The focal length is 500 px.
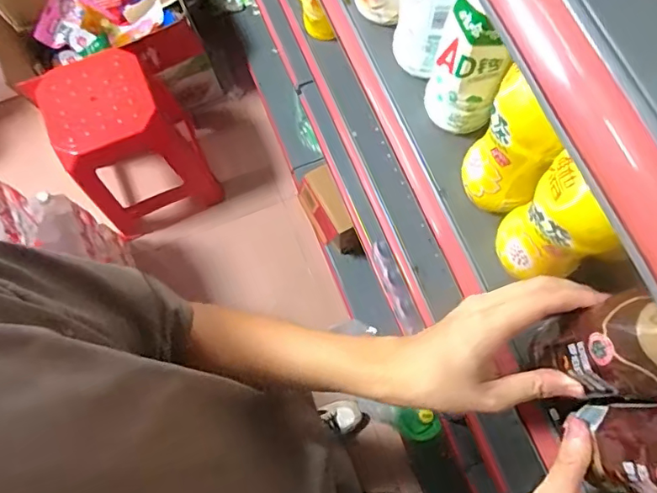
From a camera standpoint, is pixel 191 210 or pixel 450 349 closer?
pixel 450 349

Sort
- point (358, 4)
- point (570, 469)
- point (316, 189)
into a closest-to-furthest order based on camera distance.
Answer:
point (570, 469) < point (358, 4) < point (316, 189)

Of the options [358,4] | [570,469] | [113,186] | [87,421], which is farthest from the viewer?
[113,186]

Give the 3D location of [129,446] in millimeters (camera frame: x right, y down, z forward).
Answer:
(-103, 103, 263)

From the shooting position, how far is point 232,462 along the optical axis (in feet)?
1.191

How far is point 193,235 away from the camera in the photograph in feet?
5.685

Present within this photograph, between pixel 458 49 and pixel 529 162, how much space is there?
105 mm

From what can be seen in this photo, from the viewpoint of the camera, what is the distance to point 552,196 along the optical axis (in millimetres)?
303

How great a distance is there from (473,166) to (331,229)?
95.0cm

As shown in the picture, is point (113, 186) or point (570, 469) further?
point (113, 186)

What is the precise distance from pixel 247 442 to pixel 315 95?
99.6 centimetres

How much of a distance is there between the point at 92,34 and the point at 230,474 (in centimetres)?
173.3

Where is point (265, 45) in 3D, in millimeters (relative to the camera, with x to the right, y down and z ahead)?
(-222, -712, 1783)

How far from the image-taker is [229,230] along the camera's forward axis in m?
1.748

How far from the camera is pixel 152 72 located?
1.564 meters

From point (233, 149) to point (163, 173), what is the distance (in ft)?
0.981

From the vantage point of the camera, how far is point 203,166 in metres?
1.715

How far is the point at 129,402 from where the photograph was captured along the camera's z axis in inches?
11.22

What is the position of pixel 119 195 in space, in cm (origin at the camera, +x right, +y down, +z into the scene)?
(-64.3, -15.7, 157.0)

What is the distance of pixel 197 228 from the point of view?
1.732 m

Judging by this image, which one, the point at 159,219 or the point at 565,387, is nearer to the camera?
the point at 565,387

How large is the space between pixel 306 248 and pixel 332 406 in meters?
0.560

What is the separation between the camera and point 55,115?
1.357 m
